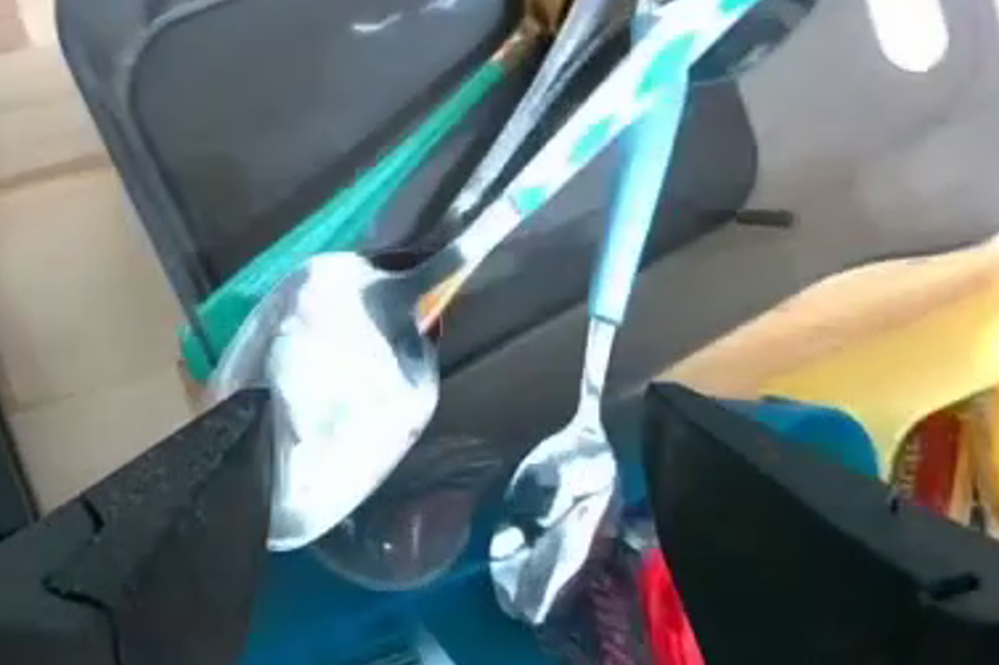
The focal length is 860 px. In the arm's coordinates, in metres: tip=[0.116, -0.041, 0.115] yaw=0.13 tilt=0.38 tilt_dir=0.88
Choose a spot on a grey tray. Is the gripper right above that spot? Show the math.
Grey tray: pixel (192, 25)
Spot straight below the gripper: (285, 294)
Error right in the picture: about -0.024 m
Error up in the picture: about 0.073 m
Picture right, in the arm's axes = (cos(yaw), sin(yaw)) = (cos(0.13), sin(0.13)) = (0.992, 0.130)
Picture up, in the arm's axes = (-sin(yaw), cos(yaw)) = (-0.130, 0.992)
Move = error right * picture right + error up * picture up = -0.024 * (0.992, 0.130) + 0.073 * (-0.130, 0.992) = (-0.033, 0.069) m
New position = tip + move = (0.116, -0.041) + (-0.033, 0.069) = (0.083, 0.028) m
Distance to move = sqrt((-0.033)^2 + 0.069^2) = 0.076 m
Lined up (within 0.02 m)? 0.076 >= 0.02, so no
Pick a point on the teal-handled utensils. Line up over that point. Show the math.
Teal-handled utensils: pixel (639, 78)
Spot straight below the gripper: (285, 294)
Error right in the picture: about 0.074 m
Error up in the picture: about 0.055 m
Picture right, in the arm's axes = (cos(yaw), sin(yaw)) = (cos(0.13), sin(0.13)) = (0.992, 0.130)
Picture up, in the arm's axes = (-sin(yaw), cos(yaw)) = (-0.130, 0.992)
Move = error right * picture right + error up * picture up = 0.074 * (0.992, 0.130) + 0.055 * (-0.130, 0.992) = (0.066, 0.064) m
New position = tip + move = (0.116, -0.041) + (0.066, 0.064) = (0.182, 0.023) m
Distance to move = sqrt(0.066^2 + 0.064^2) = 0.092 m
Lined up already (within 0.02 m)? 0.092 >= 0.02, so no
